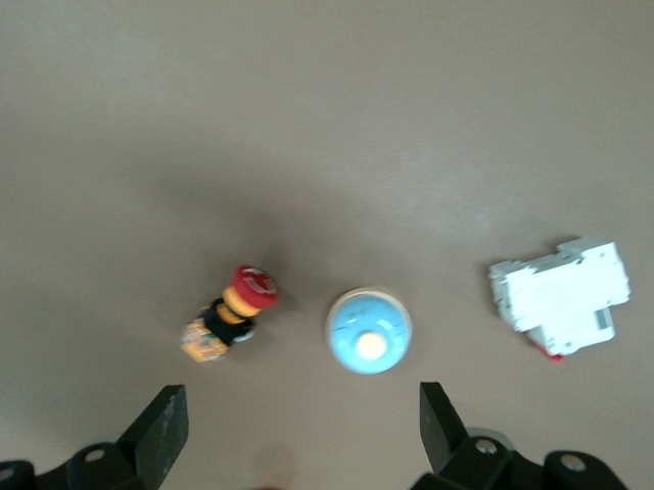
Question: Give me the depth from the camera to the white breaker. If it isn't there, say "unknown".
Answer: 0.270 metres.

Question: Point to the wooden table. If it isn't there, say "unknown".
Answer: unknown

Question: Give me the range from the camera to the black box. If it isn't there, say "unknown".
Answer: unknown

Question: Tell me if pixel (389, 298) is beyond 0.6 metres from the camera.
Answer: No.

